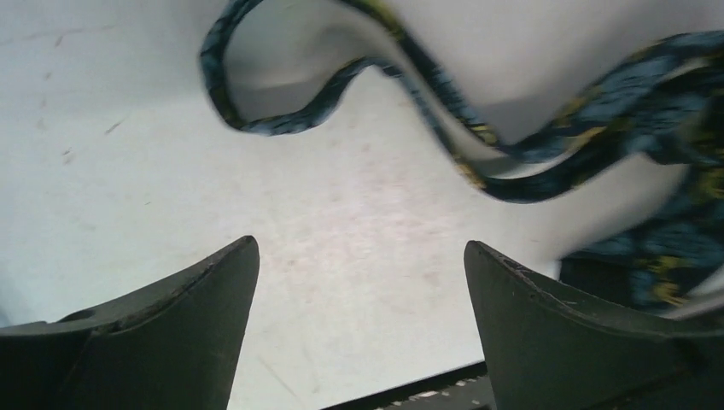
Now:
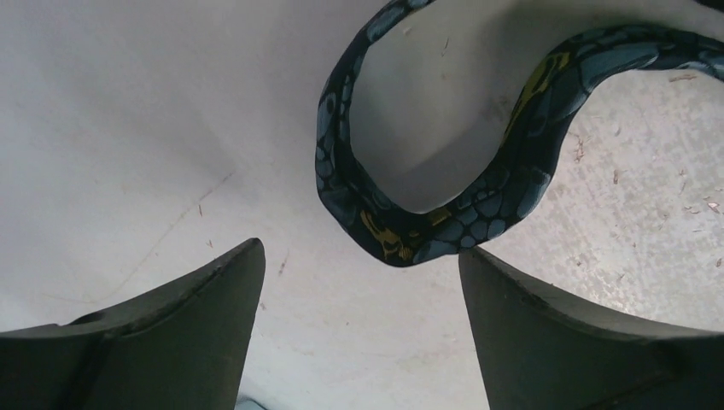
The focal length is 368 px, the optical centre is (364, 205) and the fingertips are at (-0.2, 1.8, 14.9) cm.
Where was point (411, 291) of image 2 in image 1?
[217, 188]
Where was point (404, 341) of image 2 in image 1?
[191, 234]
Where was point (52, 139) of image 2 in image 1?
out of view
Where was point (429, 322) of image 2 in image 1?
[220, 221]
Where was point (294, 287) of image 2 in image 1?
[115, 150]
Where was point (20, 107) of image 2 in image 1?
out of view
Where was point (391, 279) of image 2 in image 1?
[205, 171]
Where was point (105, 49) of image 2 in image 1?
out of view
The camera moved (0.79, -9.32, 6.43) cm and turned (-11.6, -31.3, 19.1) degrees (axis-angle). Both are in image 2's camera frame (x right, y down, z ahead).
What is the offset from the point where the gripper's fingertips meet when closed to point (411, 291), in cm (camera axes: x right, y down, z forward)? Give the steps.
In image 1: (217, 188)
Lens distortion: small
Corrected for the turn = (217, 188) rotated by (11.6, 31.3, -19.1) degrees = (412, 129)
Parallax in y = 129 - 291 = -162 px
Pixels from centre = 129 - 205 = -76 px
Depth = (focal length * move down - pixels from centre * move ahead) / parallax = (368 * (-9.32) - (-76) * 6.43) / (-162) = (-3429.76 - (-488.68)) / (-162) = -2941.08 / (-162) = 18.2 cm
Right of the camera = (x - centre x) * depth / focal length = (411 - 364) * 18.2 / 368 = 2.3 cm
Down from the camera = (y - centre y) * depth / focal length = (291 - 205) * 18.2 / 368 = 4.3 cm
Offset = (right, down, depth) - fingertips = (2.3, 4.3, 18.2) - (-0.2, 1.8, 14.9) = (2.5, 2.5, 3.3) cm
If I closed now, would that point be between the fingertips? no
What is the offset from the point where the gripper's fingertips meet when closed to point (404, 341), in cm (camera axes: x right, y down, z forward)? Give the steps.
In image 1: (191, 234)
Lens distortion: small
Corrected for the turn = (191, 234) rotated by (11.6, 31.3, -19.1) degrees = (406, 177)
Parallax in y = 177 - 341 = -164 px
Pixels from centre = 177 - 205 = -28 px
Depth = (focal length * move down - pixels from centre * move ahead) / parallax = (368 * (-9.32) - (-28) * 6.43) / (-164) = (-3429.76 - (-180.04)) / (-164) = -3249.72 / (-164) = 19.8 cm
Right of the camera = (x - centre x) * depth / focal length = (404 - 364) * 19.8 / 368 = 2.2 cm
Down from the camera = (y - centre y) * depth / focal length = (341 - 205) * 19.8 / 368 = 7.3 cm
Offset = (right, down, depth) - fingertips = (2.2, 7.3, 19.8) - (-0.2, 1.8, 14.9) = (2.4, 5.5, 4.9) cm
If I closed now, would that point be between the fingertips? no
